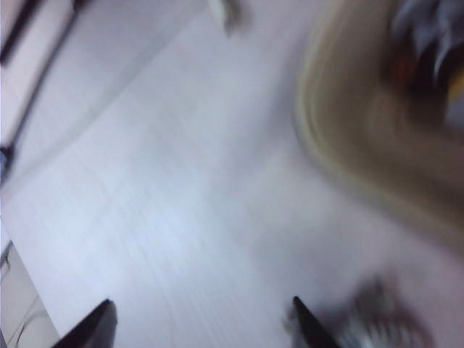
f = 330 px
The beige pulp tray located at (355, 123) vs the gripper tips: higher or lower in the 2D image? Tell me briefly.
The beige pulp tray located at (355, 123) is higher in the 2D image.

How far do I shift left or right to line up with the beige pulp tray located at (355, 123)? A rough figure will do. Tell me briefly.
Something like 60mm to the right.

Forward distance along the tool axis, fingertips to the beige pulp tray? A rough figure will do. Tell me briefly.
The beige pulp tray: 76mm.

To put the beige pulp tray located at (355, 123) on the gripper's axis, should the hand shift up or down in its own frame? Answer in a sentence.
Shift up.

